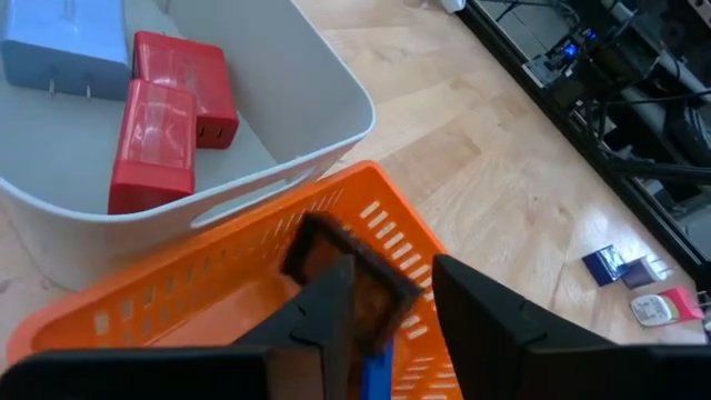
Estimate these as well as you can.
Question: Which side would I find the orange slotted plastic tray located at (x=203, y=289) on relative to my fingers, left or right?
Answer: left

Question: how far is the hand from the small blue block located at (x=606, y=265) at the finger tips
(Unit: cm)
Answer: 37 centimetres

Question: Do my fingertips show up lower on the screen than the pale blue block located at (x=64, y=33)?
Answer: yes

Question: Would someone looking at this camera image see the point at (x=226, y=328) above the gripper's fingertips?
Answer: no

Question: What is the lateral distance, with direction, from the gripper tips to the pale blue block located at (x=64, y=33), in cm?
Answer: 15 centimetres left

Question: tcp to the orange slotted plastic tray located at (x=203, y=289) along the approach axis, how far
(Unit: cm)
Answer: 3 centimetres

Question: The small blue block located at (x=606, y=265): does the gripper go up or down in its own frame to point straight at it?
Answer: down

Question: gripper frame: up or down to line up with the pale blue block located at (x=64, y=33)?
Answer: up

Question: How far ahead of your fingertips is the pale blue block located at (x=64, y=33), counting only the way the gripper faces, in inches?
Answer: 3 inches

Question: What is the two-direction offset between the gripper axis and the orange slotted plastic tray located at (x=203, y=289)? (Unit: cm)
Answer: 7 centimetres left, 3 centimetres down

